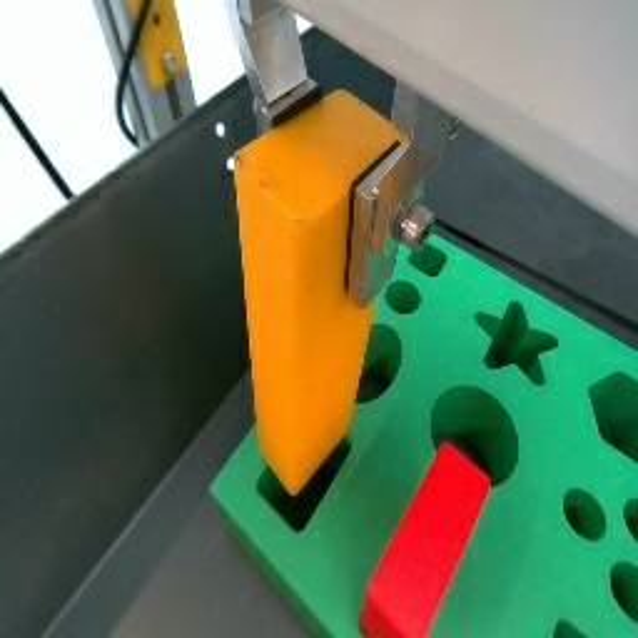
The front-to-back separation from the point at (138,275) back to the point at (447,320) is 0.043m.
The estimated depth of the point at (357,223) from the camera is 0.120m.
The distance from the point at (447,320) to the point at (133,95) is 0.259m.
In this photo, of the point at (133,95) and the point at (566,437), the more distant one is the point at (133,95).
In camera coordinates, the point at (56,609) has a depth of 0.237m.
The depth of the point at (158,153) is 0.235m.
